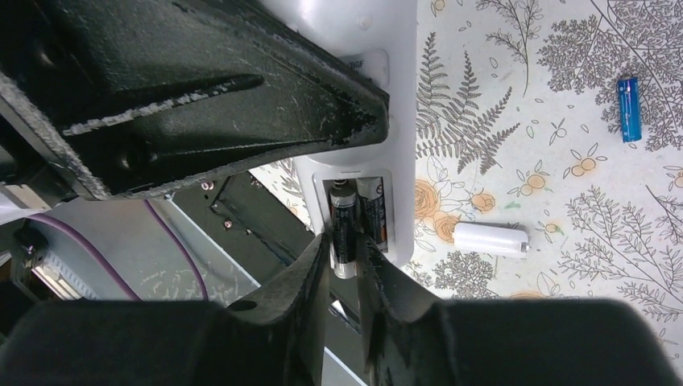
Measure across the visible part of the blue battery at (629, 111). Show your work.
True size ≈ 4.2 cm
Edge pixels: (627, 78), (632, 141)
Apparent size = √((632 - 627)² + (141 - 78)²) = 63 px
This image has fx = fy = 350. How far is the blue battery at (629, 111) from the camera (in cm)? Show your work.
Distance from the camera = focal length × true size / apparent size = 350 × 4.2 / 63 = 23.3 cm
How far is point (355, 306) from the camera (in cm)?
40.1
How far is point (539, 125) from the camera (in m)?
0.262
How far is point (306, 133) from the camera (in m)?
0.096
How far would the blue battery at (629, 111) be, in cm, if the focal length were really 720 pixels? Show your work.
Distance from the camera = focal length × true size / apparent size = 720 × 4.2 / 63 = 48.0 cm
